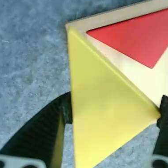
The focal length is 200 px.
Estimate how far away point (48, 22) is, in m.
0.167
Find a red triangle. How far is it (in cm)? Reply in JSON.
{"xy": [145, 39], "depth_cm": 16.9}
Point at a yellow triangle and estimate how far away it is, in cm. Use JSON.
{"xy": [100, 106], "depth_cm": 11.1}
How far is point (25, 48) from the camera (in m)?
0.173
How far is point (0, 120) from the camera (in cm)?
19.7
